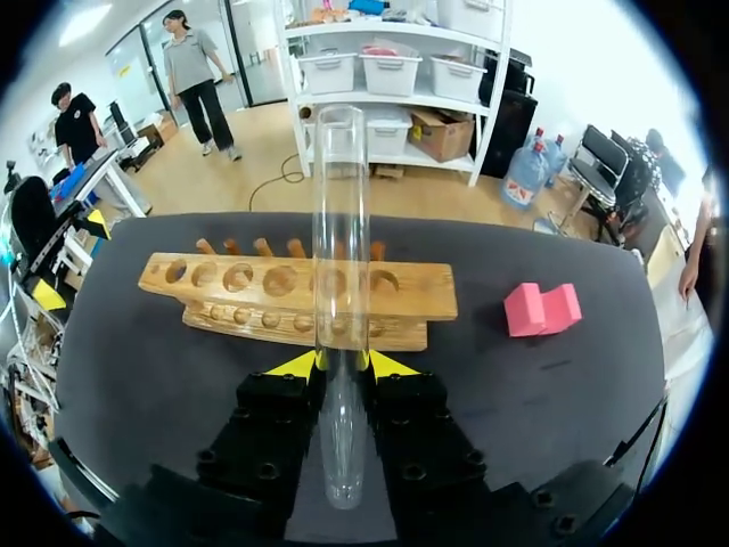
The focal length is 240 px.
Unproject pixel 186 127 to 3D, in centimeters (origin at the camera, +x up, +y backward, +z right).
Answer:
(218.4, -268.2, -257.8)

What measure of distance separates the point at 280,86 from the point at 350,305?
138.84 inches

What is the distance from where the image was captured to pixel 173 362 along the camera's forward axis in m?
0.189

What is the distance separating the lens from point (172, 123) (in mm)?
2481

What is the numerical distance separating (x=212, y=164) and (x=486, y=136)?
223.6cm

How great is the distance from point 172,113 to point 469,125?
13.996ft

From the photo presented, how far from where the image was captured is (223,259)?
0.155 metres

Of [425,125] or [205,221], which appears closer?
[205,221]

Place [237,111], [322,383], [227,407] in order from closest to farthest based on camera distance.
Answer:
1. [322,383]
2. [227,407]
3. [237,111]

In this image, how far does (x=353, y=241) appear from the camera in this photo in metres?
0.093

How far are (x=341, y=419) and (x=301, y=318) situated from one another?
12.4 centimetres

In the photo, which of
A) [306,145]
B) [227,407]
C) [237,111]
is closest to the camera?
[227,407]

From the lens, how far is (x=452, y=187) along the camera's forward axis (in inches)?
56.87

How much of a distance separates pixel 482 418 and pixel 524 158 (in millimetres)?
1541

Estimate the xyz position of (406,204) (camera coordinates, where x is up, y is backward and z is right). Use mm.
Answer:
(360, -1373, 335)

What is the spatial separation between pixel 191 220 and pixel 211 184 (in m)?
1.770

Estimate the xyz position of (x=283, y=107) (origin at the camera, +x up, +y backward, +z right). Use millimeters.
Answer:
(1966, -2459, -828)

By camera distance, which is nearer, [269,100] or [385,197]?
[385,197]

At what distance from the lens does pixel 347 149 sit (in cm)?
9.5

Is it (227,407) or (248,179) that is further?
(248,179)

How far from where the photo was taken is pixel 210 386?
0.587 feet

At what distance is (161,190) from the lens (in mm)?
1757

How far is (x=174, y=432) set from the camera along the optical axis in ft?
0.482
